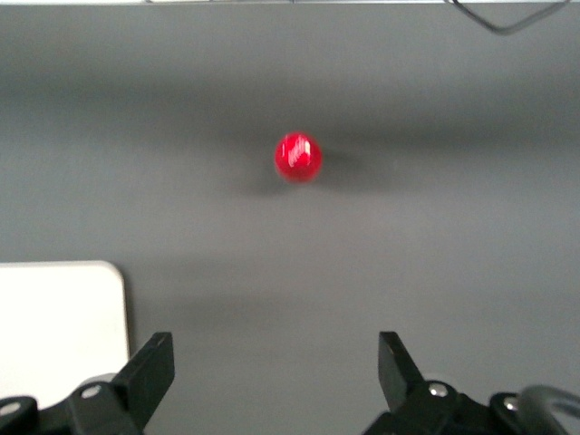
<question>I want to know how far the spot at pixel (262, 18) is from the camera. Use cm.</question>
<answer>46.9 cm</answer>
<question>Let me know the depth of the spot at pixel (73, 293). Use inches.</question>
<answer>19.7 in</answer>
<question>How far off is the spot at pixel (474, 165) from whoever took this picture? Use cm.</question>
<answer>48.1 cm</answer>
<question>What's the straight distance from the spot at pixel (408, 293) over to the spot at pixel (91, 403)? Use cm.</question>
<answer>46.0 cm</answer>
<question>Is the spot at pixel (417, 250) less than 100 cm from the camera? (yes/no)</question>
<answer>Yes</answer>
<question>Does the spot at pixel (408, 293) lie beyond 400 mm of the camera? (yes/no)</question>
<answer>Yes</answer>
